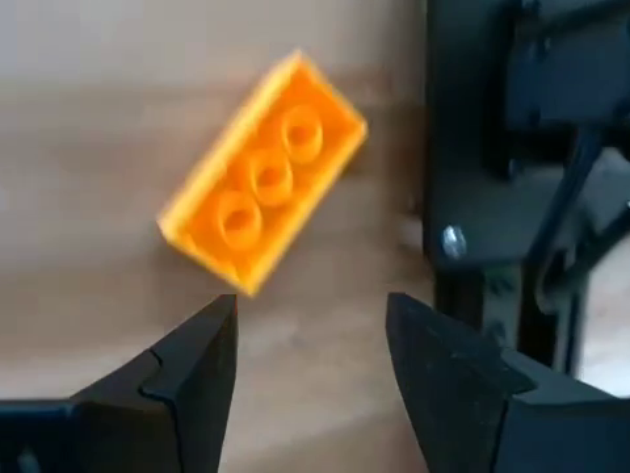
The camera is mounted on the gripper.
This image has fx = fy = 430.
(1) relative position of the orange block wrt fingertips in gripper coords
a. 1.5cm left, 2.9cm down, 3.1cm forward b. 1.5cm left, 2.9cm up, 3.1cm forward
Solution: b. 1.5cm left, 2.9cm up, 3.1cm forward
